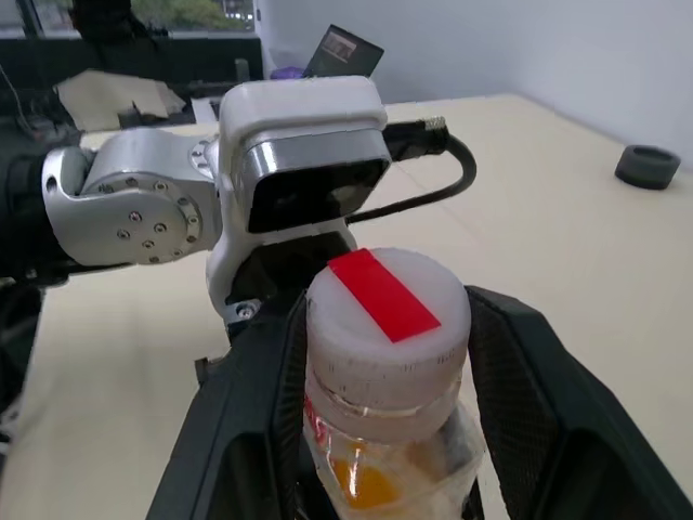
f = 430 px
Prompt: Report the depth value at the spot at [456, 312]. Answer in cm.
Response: Approximately 9.1 cm

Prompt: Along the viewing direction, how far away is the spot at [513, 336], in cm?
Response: Approximately 7.4 cm

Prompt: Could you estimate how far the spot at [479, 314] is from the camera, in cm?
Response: Approximately 9.3 cm

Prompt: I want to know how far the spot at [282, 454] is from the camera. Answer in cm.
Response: Approximately 6.3 cm

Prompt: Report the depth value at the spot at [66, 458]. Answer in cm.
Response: Approximately 24.2 cm

